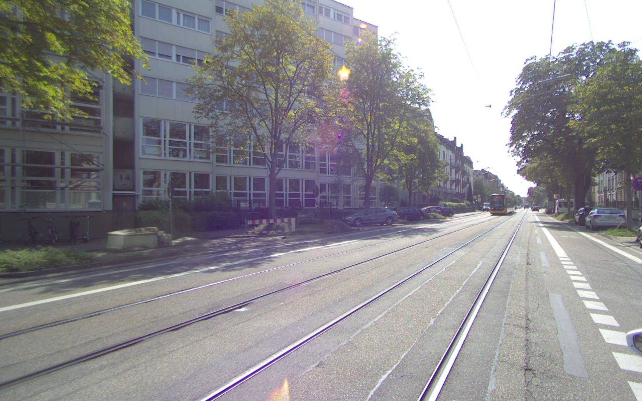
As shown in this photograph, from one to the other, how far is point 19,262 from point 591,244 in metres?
17.2

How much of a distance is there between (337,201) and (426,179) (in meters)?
14.1

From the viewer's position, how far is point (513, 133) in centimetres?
3097

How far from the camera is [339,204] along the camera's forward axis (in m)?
35.9

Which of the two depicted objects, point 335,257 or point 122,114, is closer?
point 335,257

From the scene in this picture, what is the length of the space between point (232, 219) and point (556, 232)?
739 inches

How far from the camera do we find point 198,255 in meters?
9.72

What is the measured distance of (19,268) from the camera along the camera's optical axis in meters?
7.09

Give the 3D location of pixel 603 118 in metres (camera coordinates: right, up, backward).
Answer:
(14.68, 4.25, -17.29)

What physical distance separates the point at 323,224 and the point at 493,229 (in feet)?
31.8

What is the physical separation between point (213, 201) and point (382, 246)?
13.6 metres

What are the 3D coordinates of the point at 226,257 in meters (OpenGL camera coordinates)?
(-2.72, -1.46, -9.23)

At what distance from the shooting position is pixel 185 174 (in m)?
26.0

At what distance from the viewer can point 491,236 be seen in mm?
14634

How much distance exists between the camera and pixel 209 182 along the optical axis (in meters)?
26.9

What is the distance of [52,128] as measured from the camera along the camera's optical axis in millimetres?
16123

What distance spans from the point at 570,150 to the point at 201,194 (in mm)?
33680

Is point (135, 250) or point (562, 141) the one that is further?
point (562, 141)

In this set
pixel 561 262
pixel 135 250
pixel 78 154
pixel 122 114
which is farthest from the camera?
pixel 122 114

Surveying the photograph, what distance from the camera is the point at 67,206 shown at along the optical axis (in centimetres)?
1643

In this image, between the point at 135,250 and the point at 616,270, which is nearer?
the point at 616,270

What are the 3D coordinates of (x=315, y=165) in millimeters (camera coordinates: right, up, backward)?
(-782, 3733, -34120)

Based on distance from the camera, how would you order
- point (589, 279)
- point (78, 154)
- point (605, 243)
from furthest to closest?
point (78, 154), point (605, 243), point (589, 279)
